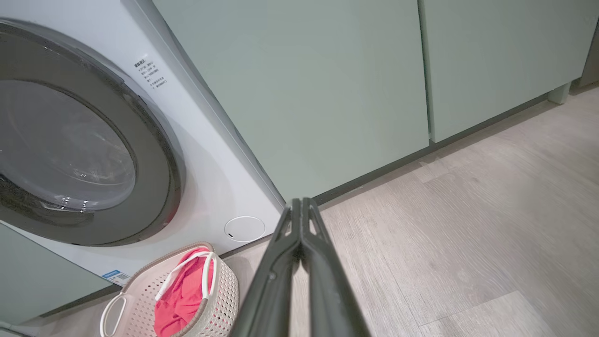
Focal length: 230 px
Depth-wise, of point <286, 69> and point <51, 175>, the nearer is point <286, 69>.
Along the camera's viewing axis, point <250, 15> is 14.7 inches out.
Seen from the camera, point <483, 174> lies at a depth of 23.0 inches.
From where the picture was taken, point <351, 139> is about 21.9 inches away.
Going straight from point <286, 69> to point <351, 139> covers 8.8 inches.
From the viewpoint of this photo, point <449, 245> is 19.6 inches away.
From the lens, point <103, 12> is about 12.8 inches away.
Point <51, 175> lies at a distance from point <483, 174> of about 41.8 inches.
